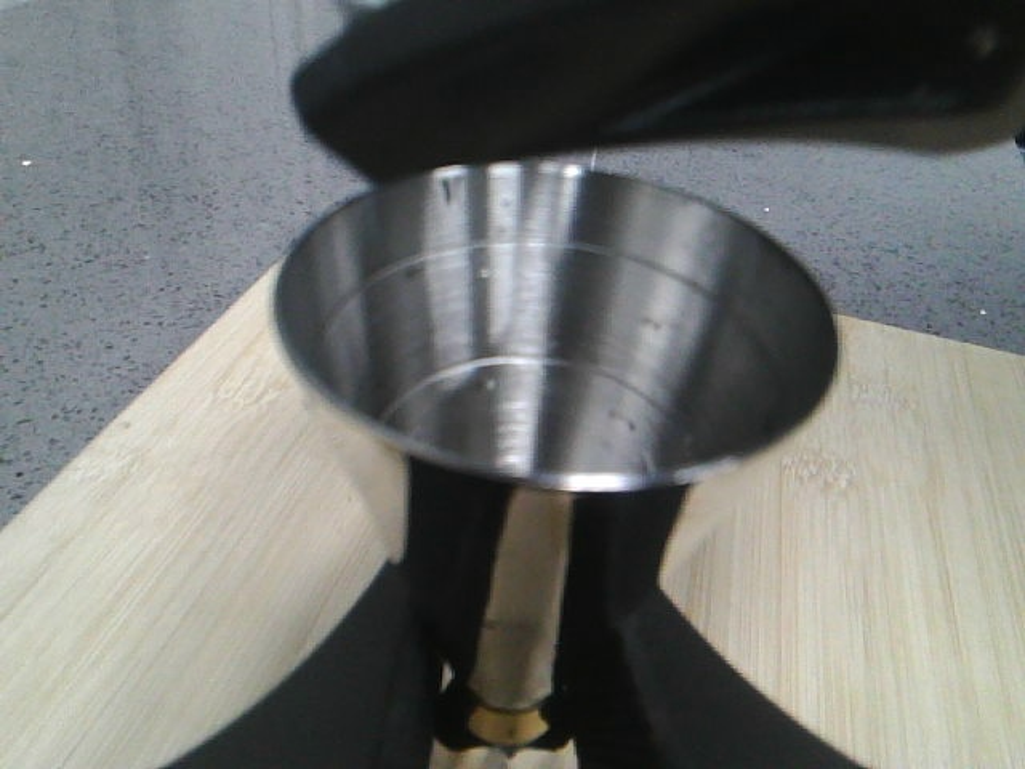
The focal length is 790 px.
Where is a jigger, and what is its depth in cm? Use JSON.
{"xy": [535, 345], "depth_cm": 11.8}
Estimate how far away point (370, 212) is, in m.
0.09
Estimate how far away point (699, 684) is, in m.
0.07
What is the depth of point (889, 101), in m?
0.08
